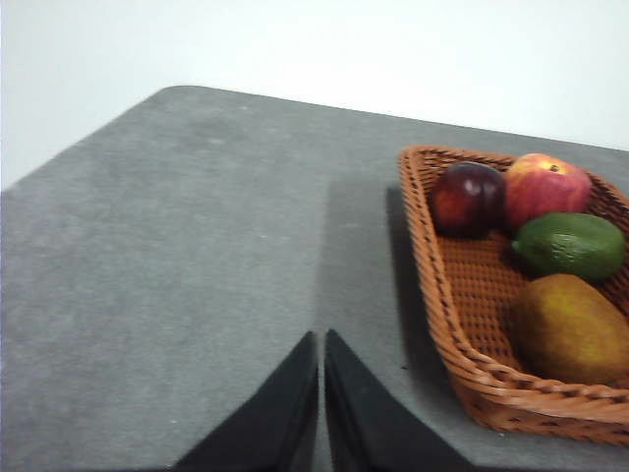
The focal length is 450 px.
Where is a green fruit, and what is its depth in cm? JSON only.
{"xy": [569, 244], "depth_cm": 32.5}
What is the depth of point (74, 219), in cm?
36.0
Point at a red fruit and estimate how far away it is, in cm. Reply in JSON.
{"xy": [546, 187], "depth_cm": 36.3}
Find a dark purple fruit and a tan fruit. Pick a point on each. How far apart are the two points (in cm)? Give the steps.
Dark purple fruit: pixel (468, 199), depth ~ 36.4 cm
Tan fruit: pixel (572, 329), depth ~ 24.4 cm
Offset in the image plane ~ 8.3 cm
Depth offset = 36.4 - 24.4 = 12.0 cm
Total distance = sqrt(offset in the image plane**2 + depth offset**2) = sqrt(8.3**2 + 12.0**2) = 14.6 cm
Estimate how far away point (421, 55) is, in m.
0.669
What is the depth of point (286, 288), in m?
0.322
